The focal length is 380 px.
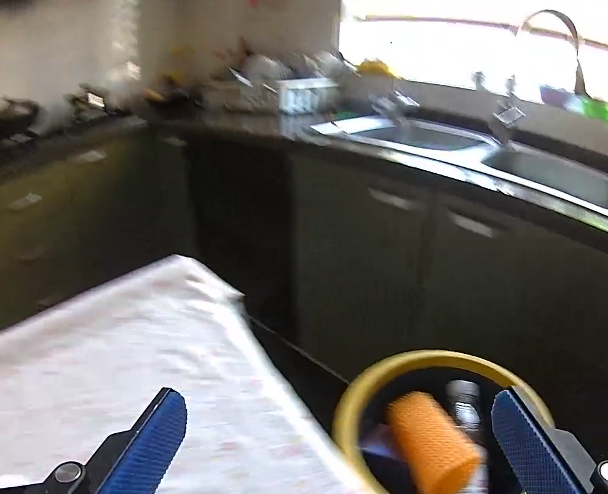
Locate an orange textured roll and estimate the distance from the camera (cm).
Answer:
(430, 446), 30.8 cm

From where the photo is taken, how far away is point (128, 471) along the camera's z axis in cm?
6.9

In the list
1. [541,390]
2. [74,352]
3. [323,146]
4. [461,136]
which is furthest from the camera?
[461,136]

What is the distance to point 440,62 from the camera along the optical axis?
3.748ft

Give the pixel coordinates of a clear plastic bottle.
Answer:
[464,397]

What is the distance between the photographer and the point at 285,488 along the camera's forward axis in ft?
0.806

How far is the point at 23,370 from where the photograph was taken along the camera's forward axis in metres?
0.343

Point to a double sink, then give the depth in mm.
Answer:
[553, 173], 785 mm

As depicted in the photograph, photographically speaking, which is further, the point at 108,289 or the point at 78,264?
the point at 78,264

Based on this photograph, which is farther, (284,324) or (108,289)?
(284,324)

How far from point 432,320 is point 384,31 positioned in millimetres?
1086

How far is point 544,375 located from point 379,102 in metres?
0.978

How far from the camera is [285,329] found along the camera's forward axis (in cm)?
125.2

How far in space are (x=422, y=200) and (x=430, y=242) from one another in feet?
0.279

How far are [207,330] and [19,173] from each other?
127.8 cm

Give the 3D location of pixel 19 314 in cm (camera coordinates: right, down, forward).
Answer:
(-121.1, 24.1, 124.4)

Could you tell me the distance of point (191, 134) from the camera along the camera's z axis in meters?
1.244

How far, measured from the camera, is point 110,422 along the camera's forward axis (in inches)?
11.65

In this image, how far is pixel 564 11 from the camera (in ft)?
2.521

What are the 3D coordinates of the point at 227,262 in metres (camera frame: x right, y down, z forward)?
(-0.283, 0.052, 1.375)
